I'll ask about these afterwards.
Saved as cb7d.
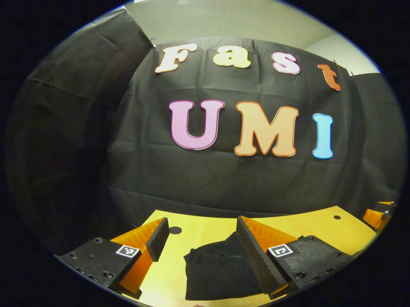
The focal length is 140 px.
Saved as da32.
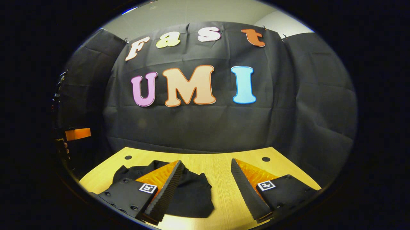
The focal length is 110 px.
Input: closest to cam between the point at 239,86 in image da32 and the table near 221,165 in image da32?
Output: The table near 221,165 in image da32.
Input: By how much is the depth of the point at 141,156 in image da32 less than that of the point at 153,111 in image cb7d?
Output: 14.0 cm.
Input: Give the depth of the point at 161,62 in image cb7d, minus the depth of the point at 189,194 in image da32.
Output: 39.5 cm.
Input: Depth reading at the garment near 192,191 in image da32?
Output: 31.0 cm.
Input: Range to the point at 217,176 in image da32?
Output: 42.0 cm.
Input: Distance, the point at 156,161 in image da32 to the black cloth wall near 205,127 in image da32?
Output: 40.3 cm.
